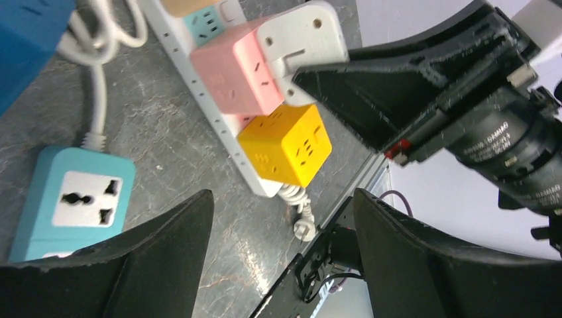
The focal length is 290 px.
For a person facing the camera, which one is on their left, the yellow cube at [283, 140] or the bare white outlet at [88, 193]? the yellow cube
If you cropped inward from the left edge of this photo, which would be cut off first, the bare white outlet at [88, 193] or the yellow cube at [283, 140]? the bare white outlet
Turn the image a quarter turn anticlockwise: which of the bare white outlet at [88, 193] or the yellow cube at [283, 140] is then nearer the right-hand edge? the bare white outlet
